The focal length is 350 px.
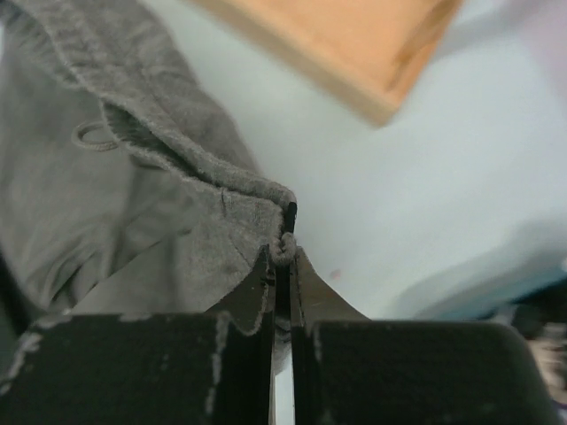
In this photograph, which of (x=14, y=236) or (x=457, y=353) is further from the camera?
(x=14, y=236)

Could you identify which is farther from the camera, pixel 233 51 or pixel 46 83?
pixel 233 51

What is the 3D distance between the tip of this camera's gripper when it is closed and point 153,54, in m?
0.24

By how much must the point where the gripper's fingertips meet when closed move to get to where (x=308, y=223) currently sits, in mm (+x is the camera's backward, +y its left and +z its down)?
(-249, -26, -6)

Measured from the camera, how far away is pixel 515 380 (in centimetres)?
3.1

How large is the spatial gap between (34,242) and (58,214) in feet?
0.11

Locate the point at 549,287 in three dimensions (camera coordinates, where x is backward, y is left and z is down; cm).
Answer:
(-34.4, -26.4, 7.3)

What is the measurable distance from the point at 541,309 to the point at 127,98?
42.0 cm

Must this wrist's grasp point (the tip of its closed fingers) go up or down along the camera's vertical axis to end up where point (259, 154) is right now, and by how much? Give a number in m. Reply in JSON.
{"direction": "up", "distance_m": 0.087}

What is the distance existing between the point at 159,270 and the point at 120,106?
152 mm

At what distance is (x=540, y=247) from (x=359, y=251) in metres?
0.25

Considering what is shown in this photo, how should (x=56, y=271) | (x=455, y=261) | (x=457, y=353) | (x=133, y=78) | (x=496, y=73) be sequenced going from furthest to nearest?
(x=496, y=73), (x=455, y=261), (x=56, y=271), (x=133, y=78), (x=457, y=353)

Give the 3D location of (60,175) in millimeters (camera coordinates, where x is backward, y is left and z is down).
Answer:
(-332, 219, -38)

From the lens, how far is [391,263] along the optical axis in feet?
1.33

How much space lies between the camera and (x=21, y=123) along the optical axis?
0.32 m

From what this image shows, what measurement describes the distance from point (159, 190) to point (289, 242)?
0.810 feet

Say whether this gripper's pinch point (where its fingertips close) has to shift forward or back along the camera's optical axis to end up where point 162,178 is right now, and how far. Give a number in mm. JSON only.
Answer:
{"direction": "forward", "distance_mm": 193}

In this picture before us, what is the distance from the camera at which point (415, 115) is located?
449mm

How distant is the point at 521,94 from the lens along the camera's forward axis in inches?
19.09

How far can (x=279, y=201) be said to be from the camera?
0.14 meters

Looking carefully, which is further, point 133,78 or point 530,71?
point 530,71

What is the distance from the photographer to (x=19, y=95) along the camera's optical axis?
1.040 feet

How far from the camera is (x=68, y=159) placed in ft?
1.09

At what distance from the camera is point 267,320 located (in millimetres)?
74

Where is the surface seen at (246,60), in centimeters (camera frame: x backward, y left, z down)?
(-42.5, 5.0, -19.0)

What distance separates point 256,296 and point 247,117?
349mm

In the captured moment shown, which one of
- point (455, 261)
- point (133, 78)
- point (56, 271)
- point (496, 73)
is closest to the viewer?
point (133, 78)
